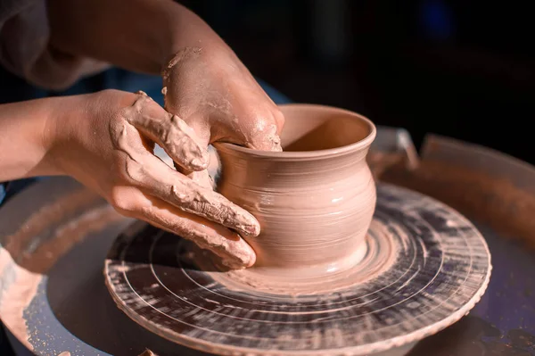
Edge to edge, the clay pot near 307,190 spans 13.7 centimetres.
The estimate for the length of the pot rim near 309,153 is 12.8 centimetres.
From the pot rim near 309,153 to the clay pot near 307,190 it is 3.7 centimetres.
